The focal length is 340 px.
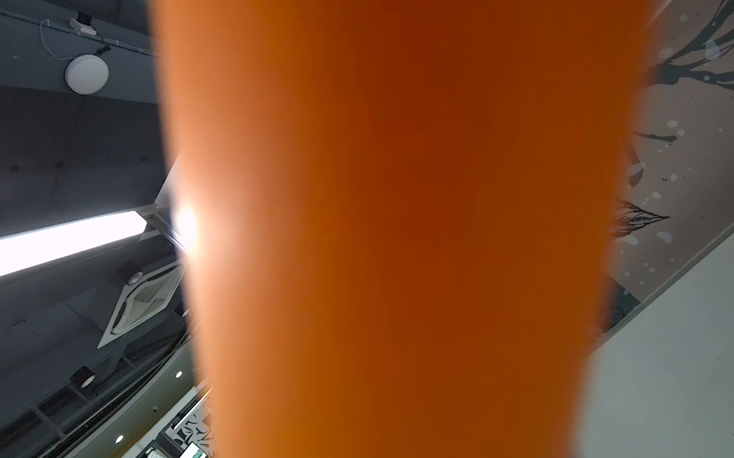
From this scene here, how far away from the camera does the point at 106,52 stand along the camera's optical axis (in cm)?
198.5

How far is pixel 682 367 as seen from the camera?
0.480 m

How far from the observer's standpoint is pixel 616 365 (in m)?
0.574

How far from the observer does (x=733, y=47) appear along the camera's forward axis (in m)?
0.560

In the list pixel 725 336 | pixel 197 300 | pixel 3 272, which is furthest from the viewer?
pixel 3 272

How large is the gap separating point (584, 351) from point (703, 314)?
612 millimetres

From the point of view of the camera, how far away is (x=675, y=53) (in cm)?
57.8

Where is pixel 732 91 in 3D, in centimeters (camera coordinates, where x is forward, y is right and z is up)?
(57.3, 61.1, 21.5)

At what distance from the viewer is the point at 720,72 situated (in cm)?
57.1

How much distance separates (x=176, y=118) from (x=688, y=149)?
81.2cm

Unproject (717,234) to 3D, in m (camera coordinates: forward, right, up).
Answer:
(0.619, 0.630, -0.008)

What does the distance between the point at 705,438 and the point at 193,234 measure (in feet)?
1.937

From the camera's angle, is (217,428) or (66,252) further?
(66,252)

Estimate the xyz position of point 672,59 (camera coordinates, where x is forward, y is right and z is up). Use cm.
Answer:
(58.1, 52.0, 27.0)

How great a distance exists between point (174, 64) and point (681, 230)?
83.5cm

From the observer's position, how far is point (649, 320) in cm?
57.5

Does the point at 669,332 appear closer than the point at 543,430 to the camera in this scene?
No

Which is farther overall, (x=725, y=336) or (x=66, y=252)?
(x=66, y=252)

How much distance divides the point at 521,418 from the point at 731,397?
0.533m

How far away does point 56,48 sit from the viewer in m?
1.751

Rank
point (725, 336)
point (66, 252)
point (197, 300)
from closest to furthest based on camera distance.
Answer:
point (197, 300) → point (725, 336) → point (66, 252)

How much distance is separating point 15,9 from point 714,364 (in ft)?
8.784

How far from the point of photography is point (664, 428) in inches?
17.68
